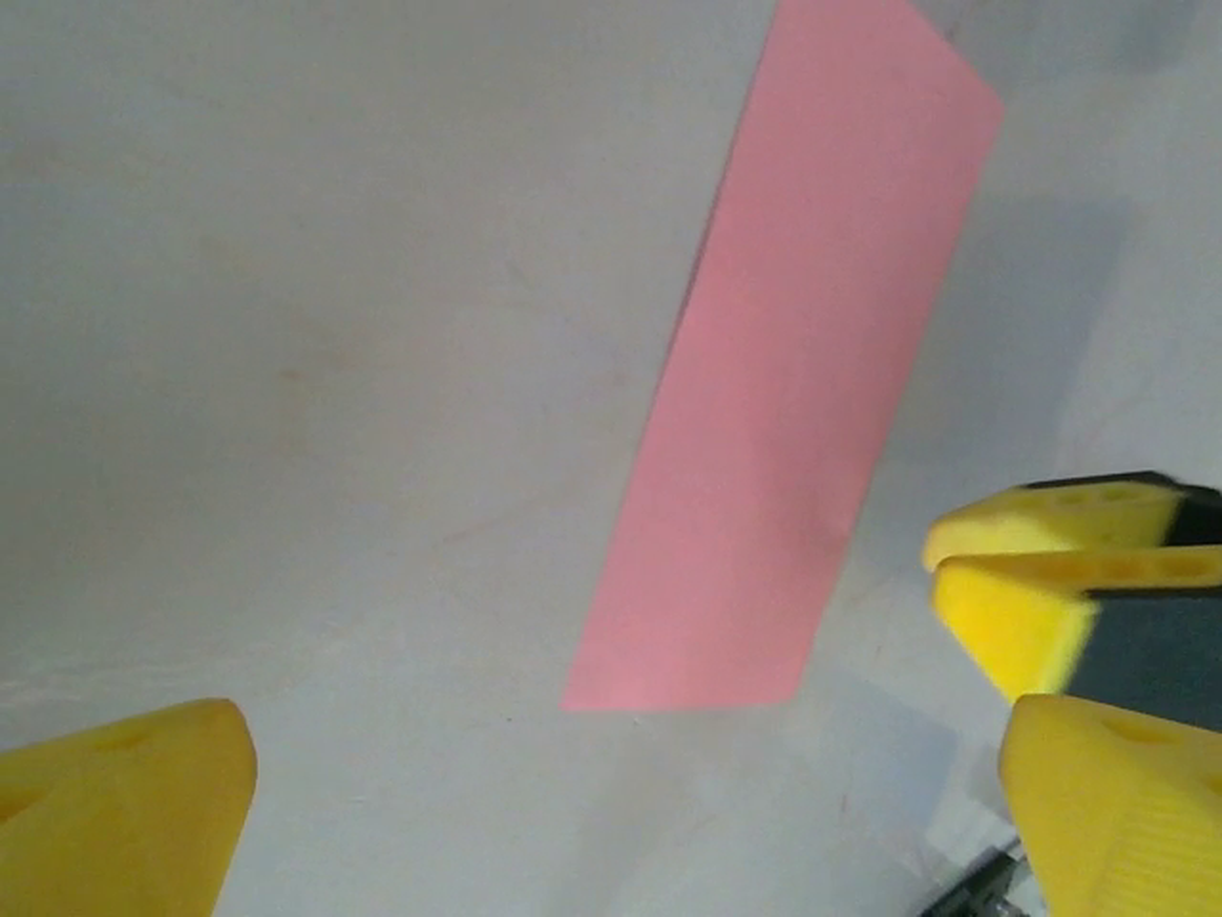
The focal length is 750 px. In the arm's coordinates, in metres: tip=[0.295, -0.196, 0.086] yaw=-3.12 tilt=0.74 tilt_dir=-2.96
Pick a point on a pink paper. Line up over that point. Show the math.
Pink paper: at (867, 128)
Spot straight below the gripper: (381, 554)
Error right in the image ≈ 0.146 m
Error up in the image ≈ 0.079 m
Image right, in the arm's axes = (cos(yaw), sin(yaw)) = (cos(-3.12), sin(-3.12)) = (-1.000, -0.022)
Image up, in the arm's axes = (-sin(yaw), cos(yaw)) = (0.022, -1.000)
Move = error right × image right + error up × image up = 0.146 × (-1.000, -0.022) + 0.079 × (0.022, -1.000) = (-0.144, -0.082) m
Goal = tip + move = (0.295, -0.196) + (-0.144, -0.082) = (0.151, -0.278) m
Distance to move = √((-0.144)² + (-0.082)²) = 0.166 m
Lined up before the move (within 0.02 m)? 0.166 ≥ 0.02, so no
